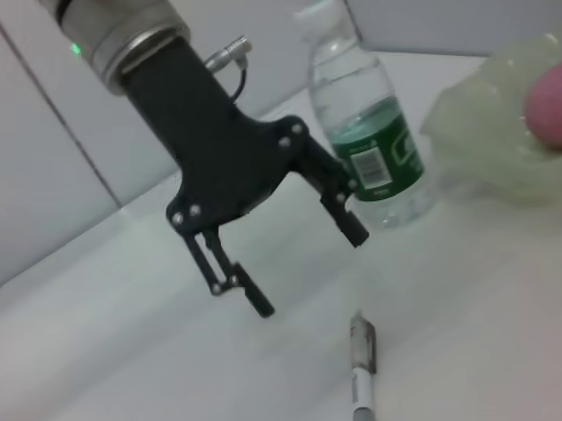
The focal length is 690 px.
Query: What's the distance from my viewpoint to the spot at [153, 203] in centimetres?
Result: 85.1 centimeters
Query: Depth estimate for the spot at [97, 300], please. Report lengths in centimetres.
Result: 68.5 centimeters
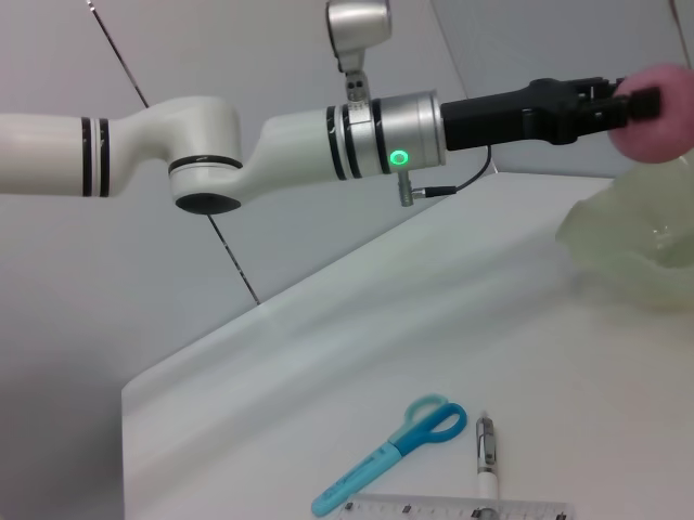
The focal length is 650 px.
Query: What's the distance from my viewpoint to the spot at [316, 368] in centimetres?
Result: 63.5 centimeters
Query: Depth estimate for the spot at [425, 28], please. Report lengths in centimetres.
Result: 91.2 centimeters
